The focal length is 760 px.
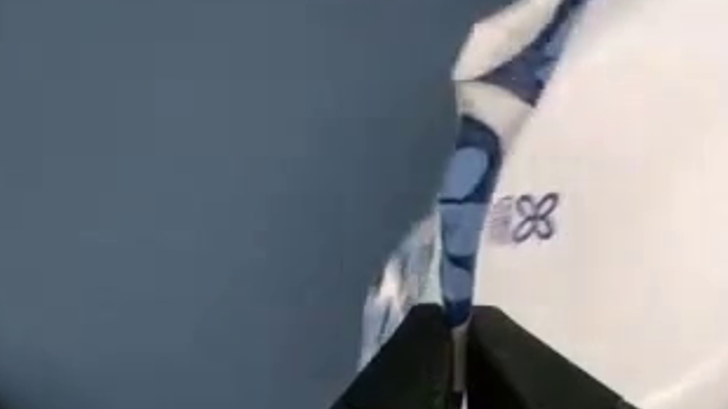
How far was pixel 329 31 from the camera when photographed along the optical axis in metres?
0.37

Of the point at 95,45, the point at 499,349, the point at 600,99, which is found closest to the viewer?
the point at 499,349

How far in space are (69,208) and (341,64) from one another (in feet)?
0.49

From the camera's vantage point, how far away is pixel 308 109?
1.228 feet

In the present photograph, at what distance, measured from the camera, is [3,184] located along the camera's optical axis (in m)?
0.37

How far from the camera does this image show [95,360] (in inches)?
14.86

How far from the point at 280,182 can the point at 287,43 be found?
0.221 ft

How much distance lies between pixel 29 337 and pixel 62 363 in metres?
0.02

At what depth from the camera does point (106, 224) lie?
37.2 cm

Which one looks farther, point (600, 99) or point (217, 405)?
point (217, 405)

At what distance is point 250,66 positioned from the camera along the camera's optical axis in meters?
0.37

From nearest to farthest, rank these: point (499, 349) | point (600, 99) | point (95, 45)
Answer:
point (499, 349) < point (600, 99) < point (95, 45)

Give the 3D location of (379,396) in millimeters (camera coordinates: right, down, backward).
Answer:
(2, 19, -76)

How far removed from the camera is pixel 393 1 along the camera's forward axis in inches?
14.69

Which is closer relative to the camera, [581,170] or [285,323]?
[581,170]

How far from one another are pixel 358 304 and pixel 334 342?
0.074 feet

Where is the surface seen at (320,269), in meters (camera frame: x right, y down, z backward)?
(-0.021, 0.032, -0.382)

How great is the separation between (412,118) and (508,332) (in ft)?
0.95

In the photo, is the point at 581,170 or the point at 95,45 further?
the point at 95,45

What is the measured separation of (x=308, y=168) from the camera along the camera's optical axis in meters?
0.38

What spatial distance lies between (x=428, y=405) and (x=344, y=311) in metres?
0.31

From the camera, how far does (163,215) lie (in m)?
0.37

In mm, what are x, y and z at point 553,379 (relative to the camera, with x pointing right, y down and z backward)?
(20, 18, -80)
